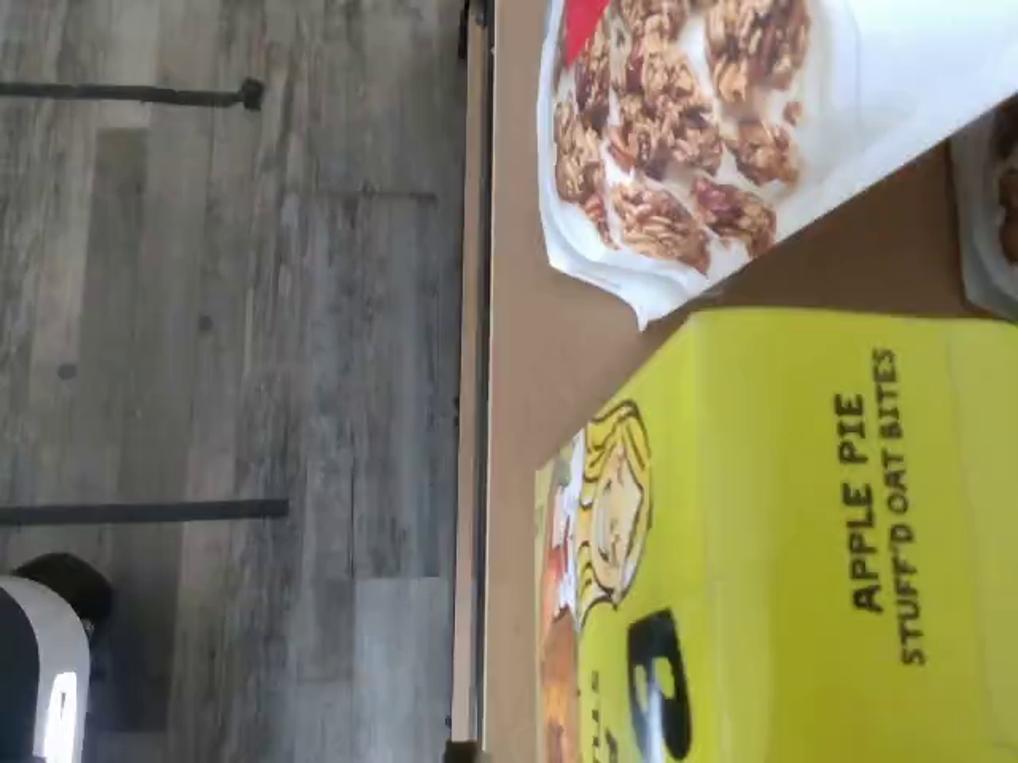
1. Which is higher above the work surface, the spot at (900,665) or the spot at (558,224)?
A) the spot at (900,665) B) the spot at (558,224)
A)
